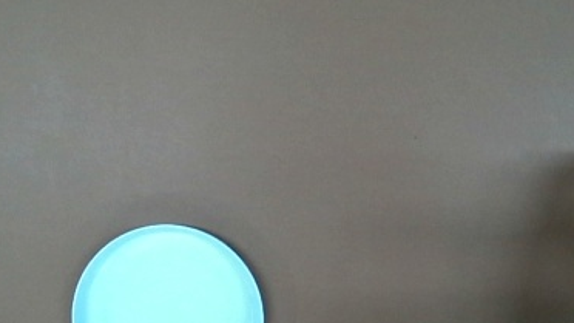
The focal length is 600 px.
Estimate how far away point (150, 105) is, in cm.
57.7
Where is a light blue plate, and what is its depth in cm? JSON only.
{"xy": [167, 300], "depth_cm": 59.5}
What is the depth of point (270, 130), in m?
0.580
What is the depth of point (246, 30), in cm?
56.9
